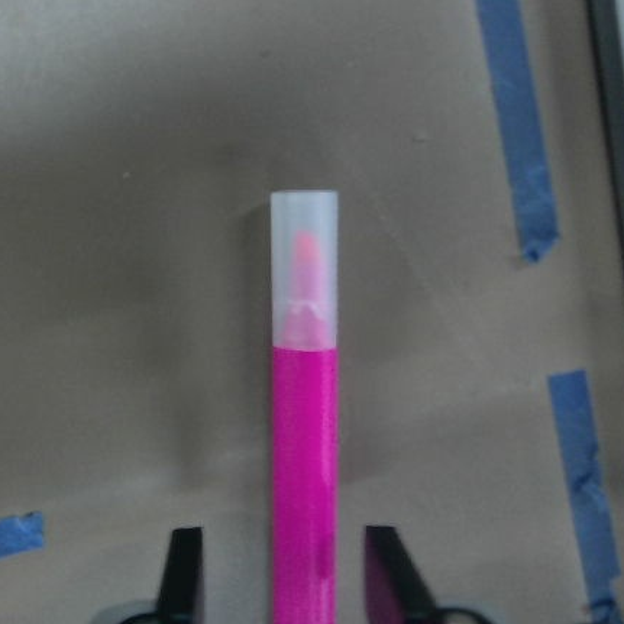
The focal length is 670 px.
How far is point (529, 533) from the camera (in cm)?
18.3
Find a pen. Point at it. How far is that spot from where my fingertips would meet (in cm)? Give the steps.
Where the fingertips would meet: pixel (283, 566), depth ≈ 16.0 cm
Pen: pixel (303, 213), depth ≈ 15.7 cm
Ahead = object depth - fingertip depth = 15.7 - 16.0 = -0.3 cm
Right of the fingertips ≈ 0.4 cm
Down from the fingertips ≈ -8.4 cm
Distance = sqrt(ahead^2 + right^2 + down^2) = sqrt((-0.3)^2 + 0.4^2 + (-8.4)^2) = 8.4 cm
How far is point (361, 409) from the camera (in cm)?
17.5
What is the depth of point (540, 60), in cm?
16.3
